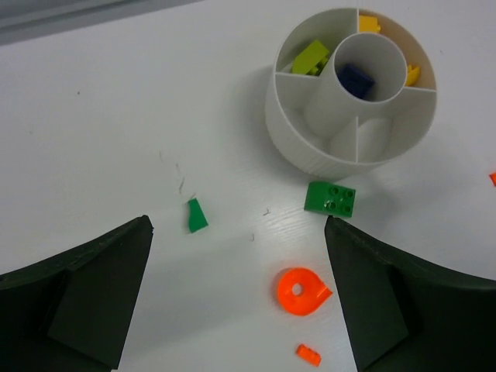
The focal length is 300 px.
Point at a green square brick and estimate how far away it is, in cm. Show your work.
Position in the image: (331, 199)
Edge pixels: (306, 194), (353, 203)
Size in the image = √((353 - 306)² + (203 - 194)²) = 48 px
True size ≈ 5.1 cm
Depth = focal length · true size / size in the image = 300 · 5.1 / 48 = 31.9 cm
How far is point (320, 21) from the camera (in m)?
0.282
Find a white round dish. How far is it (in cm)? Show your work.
Position in the image: (310, 160)
Edge pixels: (279, 151), (399, 48)
Size in the image = √((399 - 279)² + (151 - 48)²) = 158 px
True size ≈ 13.7 cm
Depth = focal length · true size / size in the image = 300 · 13.7 / 158 = 26.0 cm
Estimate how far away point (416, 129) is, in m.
0.279
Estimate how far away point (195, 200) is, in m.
0.316
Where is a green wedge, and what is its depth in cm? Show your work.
Position in the image: (197, 215)
Edge pixels: (188, 201), (199, 229)
Size in the image = √((199 - 188)² + (229 - 201)²) = 30 px
True size ≈ 3.2 cm
Depth = focal length · true size / size in the image = 300 · 3.2 / 30 = 32.0 cm
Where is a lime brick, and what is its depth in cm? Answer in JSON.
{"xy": [310, 57], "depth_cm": 30.0}
